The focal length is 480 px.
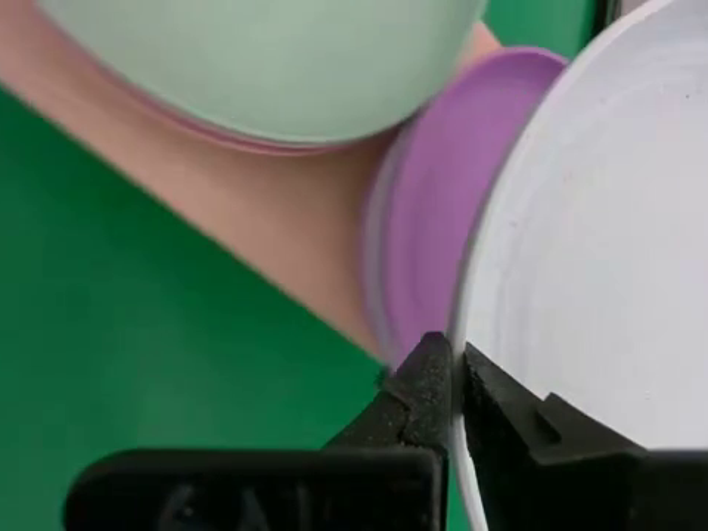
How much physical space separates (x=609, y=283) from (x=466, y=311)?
0.187 ft

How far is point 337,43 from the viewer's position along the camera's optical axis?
8.25 inches

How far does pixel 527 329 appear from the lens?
122 millimetres

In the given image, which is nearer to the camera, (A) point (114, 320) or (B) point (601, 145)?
(B) point (601, 145)

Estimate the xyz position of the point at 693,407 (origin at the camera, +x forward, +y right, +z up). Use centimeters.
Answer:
(14.1, 10.8, -4.5)

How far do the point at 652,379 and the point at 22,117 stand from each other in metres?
0.35

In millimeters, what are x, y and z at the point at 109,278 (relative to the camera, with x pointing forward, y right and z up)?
(323, -157, -8)

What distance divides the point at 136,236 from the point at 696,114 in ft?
1.03

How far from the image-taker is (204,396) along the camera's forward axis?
35.3 cm

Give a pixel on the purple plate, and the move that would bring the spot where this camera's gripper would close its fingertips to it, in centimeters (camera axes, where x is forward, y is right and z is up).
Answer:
[427, 221], offset (11.3, 1.4, 3.9)

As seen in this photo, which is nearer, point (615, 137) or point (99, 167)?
point (615, 137)

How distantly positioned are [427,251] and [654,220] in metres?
0.11

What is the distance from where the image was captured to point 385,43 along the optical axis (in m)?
0.21

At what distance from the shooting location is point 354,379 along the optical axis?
1.347 feet

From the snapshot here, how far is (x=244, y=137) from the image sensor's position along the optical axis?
0.18 m

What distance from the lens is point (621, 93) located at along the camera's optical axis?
0.12 metres

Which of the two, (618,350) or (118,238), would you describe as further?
(118,238)

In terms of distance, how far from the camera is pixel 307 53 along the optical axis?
0.675 ft
